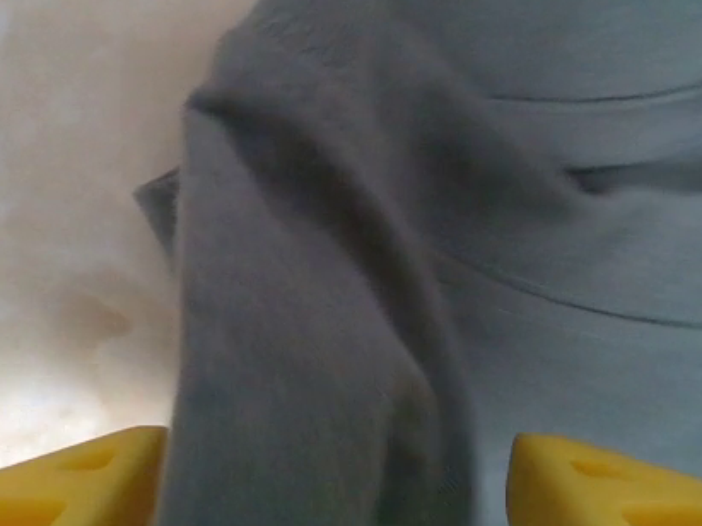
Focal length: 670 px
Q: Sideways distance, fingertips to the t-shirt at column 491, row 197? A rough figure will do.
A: right by 3 cm
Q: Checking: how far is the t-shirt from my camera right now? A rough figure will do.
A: 13 cm
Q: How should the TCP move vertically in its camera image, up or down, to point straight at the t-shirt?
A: up
